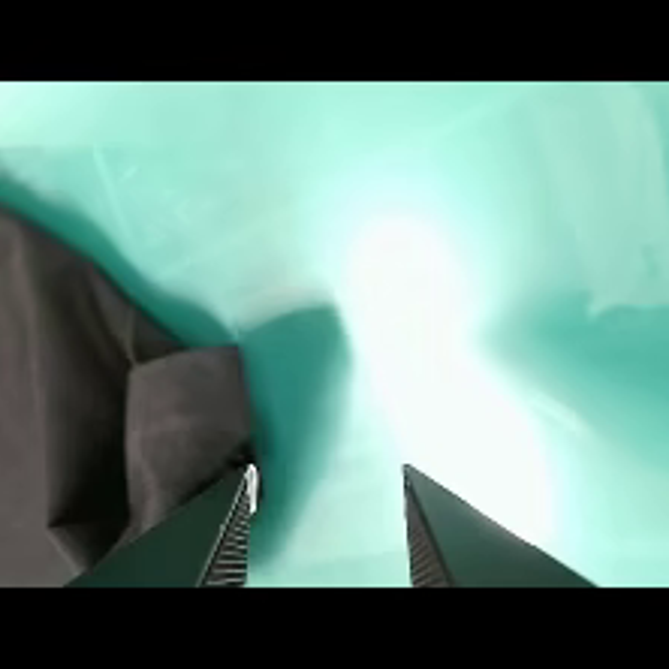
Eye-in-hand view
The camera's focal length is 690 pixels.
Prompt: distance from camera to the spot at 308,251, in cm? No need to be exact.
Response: 22cm

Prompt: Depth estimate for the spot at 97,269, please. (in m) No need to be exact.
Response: 0.26m

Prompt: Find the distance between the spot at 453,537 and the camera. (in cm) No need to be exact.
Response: 12cm

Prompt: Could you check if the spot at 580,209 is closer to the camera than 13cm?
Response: nope

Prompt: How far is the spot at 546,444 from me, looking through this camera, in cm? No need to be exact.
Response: 21cm

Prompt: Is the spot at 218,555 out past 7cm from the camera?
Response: yep

